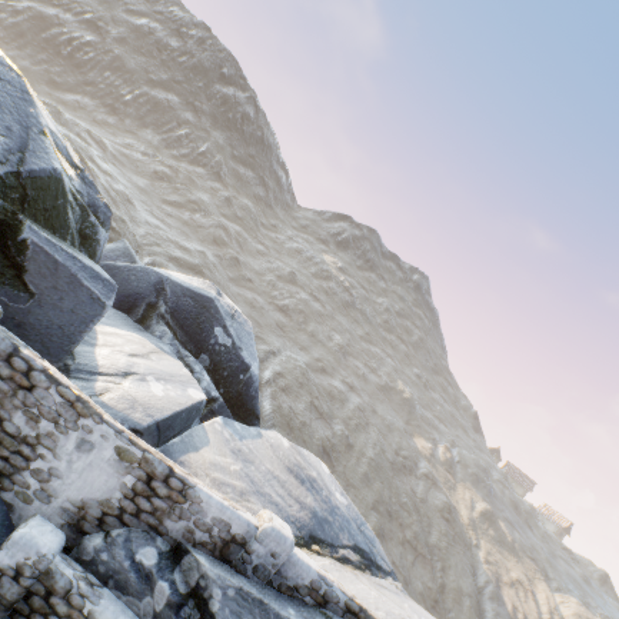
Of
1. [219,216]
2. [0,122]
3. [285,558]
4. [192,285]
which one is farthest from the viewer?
[219,216]

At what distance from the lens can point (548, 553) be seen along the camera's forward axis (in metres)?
65.4

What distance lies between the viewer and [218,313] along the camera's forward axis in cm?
1699

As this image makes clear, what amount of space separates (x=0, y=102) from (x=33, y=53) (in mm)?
65766

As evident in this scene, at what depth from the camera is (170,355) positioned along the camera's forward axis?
14.0 meters

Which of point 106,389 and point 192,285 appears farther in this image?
point 192,285

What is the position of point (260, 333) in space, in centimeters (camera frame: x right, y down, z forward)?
(-507, 248, 4513)

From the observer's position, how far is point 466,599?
38359mm

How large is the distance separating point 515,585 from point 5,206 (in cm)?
5542

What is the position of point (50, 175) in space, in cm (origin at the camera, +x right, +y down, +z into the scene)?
(-614, -316, 1030)

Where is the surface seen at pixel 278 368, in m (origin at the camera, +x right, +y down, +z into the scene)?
(-3.04, 5.31, 40.76)

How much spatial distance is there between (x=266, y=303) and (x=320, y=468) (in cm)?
3918

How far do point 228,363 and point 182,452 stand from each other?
678cm

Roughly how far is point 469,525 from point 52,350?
172 ft

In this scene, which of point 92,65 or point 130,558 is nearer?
point 130,558

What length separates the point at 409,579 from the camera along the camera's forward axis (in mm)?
34263

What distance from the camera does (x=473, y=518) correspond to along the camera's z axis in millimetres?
53540

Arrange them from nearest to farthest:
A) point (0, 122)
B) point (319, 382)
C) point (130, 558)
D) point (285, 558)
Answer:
point (130, 558)
point (285, 558)
point (0, 122)
point (319, 382)

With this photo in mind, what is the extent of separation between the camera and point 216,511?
7.68 m

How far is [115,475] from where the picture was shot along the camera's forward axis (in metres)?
7.27

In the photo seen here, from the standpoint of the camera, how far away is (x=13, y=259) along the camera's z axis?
8.76m

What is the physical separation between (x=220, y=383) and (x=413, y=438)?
48.1m
